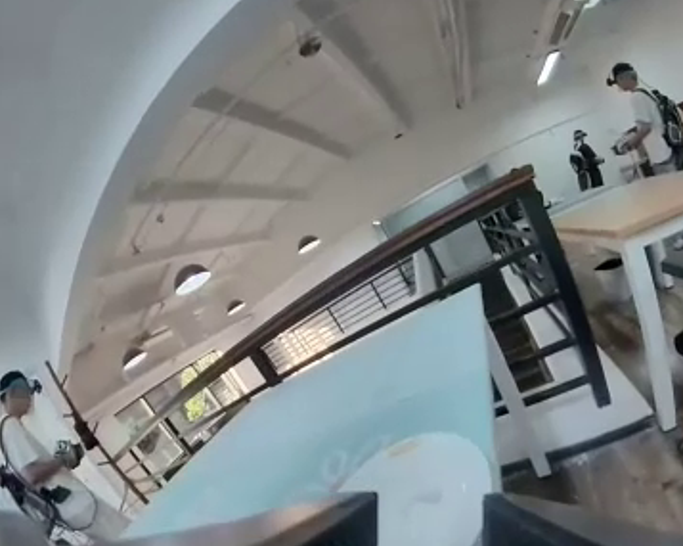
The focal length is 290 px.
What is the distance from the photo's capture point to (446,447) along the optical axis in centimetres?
19.3

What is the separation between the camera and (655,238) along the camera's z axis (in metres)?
0.48

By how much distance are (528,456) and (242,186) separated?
19.122ft

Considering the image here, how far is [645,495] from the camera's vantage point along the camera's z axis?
1.132 feet

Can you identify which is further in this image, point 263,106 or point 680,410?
point 263,106

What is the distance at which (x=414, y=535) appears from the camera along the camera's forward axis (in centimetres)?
13.0

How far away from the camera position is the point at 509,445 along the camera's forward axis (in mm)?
866

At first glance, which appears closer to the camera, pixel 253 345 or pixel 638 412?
pixel 638 412

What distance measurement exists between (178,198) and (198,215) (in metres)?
0.91

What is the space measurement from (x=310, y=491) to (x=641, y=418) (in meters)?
1.09

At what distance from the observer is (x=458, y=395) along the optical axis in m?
0.27

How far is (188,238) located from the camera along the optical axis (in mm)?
5705

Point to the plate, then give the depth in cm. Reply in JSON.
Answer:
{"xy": [414, 516], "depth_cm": 14.6}

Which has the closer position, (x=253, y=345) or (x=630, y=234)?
(x=630, y=234)

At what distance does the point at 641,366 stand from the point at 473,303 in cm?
112.3

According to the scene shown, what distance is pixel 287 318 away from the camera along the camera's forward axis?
120.2 cm

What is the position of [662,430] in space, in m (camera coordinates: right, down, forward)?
(1.041, 0.461, 0.466)

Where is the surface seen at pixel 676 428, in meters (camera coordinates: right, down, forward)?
(1.081, 0.447, 0.435)
